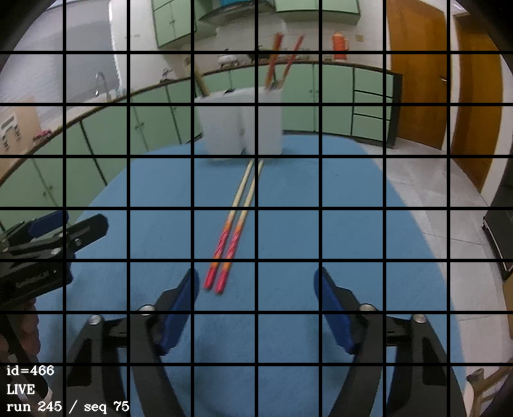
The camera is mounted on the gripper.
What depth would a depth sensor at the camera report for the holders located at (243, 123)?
around 0.304 m
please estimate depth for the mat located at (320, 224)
around 0.204 m
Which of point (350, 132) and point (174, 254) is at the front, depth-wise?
point (174, 254)
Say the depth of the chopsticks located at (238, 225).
around 0.212 m
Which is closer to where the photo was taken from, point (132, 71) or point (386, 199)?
point (386, 199)
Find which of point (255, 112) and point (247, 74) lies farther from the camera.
point (247, 74)
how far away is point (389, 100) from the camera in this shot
around 1.224 m
